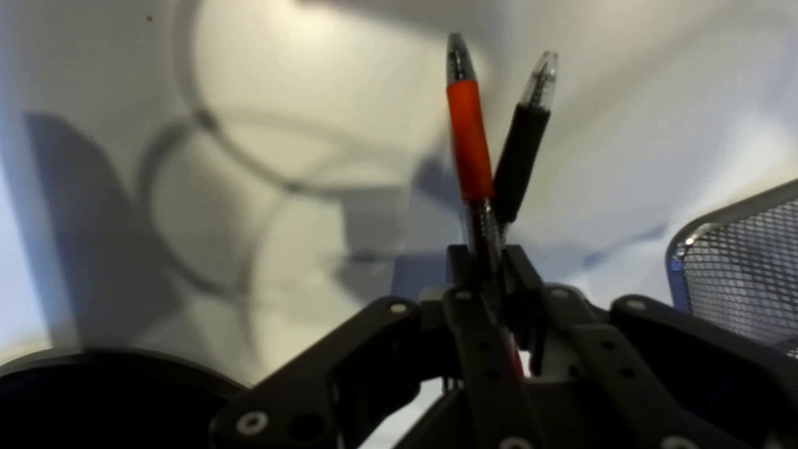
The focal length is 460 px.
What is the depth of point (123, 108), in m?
0.16
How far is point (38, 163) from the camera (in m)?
0.17
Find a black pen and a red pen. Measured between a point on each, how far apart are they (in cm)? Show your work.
Black pen: at (522, 156), depth: about 14.8 cm
Red pen: at (471, 140), depth: about 14.1 cm
Difference in the image plane: about 1.8 cm
Depth difference = 14.8 - 14.1 = 0.7 cm
Distance = sqrt(difference in the image plane^2 + depth difference^2) = sqrt(1.8^2 + 0.7^2) = 1.9 cm
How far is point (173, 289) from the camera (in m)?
0.20
